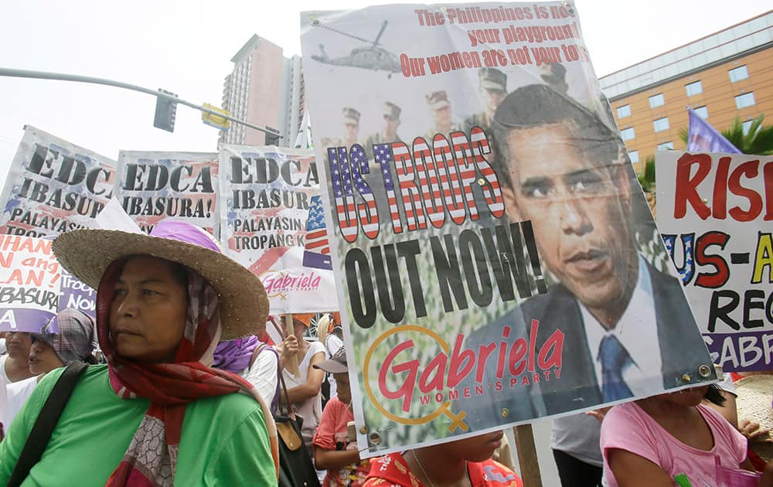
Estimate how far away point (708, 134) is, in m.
2.801
